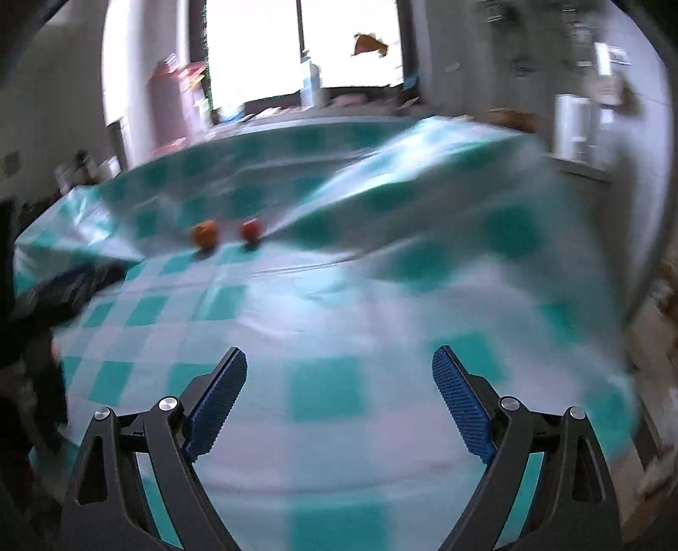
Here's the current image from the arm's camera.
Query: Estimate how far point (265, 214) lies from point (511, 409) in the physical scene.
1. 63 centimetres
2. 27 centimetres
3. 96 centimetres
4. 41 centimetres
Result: 4
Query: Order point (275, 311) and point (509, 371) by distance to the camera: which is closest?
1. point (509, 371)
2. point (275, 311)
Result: 1
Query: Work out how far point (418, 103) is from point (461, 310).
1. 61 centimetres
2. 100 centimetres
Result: 2
